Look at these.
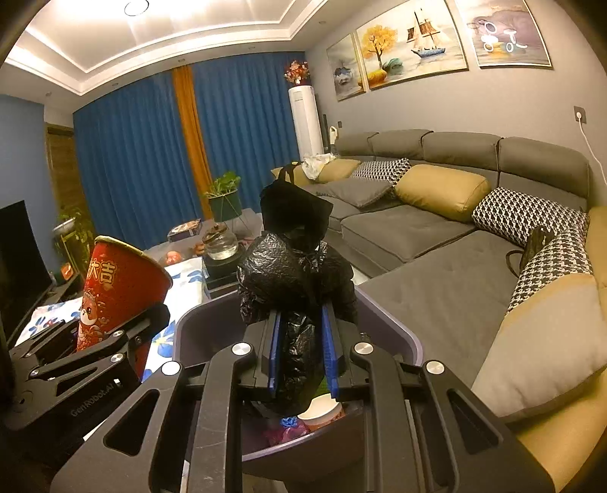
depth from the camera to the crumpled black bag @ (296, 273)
Approximately 4 inches
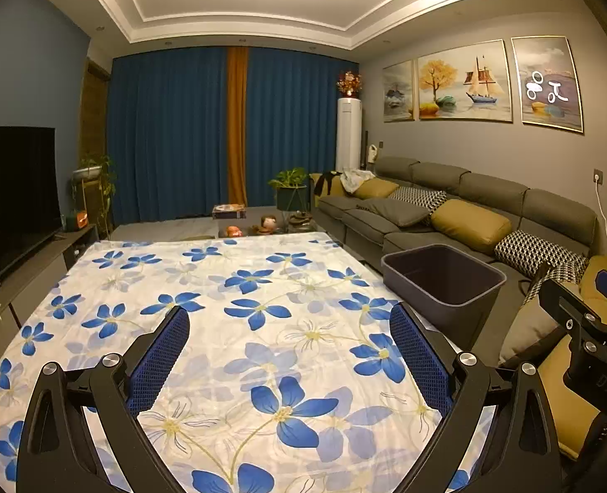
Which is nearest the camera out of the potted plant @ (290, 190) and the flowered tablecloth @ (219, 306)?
The flowered tablecloth
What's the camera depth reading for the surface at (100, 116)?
Approximately 81 inches
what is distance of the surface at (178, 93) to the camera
Approximately 98 inches
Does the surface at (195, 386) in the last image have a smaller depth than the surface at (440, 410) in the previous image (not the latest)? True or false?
False
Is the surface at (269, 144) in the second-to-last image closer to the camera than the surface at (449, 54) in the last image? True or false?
False
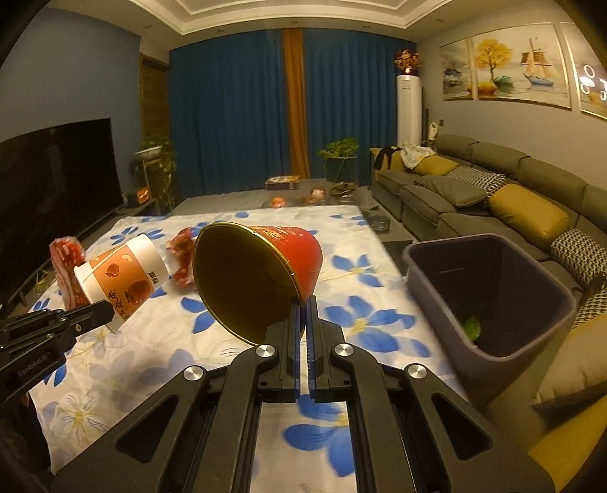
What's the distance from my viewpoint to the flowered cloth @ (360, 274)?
Approximately 14 inches
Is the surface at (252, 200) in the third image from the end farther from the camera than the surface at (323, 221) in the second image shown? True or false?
True
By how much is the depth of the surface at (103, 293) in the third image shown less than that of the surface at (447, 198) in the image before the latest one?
68 inches
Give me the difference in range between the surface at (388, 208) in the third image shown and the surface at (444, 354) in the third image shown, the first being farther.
Approximately 79 inches
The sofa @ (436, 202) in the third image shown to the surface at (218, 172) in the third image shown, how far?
Approximately 110 inches
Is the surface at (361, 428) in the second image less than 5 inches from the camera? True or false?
False
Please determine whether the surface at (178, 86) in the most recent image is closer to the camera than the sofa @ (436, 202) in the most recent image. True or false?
False
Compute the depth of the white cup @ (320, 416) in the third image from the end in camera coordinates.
Approximately 10 inches
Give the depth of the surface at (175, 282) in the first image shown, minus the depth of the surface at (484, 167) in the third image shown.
-42 inches
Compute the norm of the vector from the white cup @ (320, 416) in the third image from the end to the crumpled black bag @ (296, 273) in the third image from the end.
Approximately 11 inches
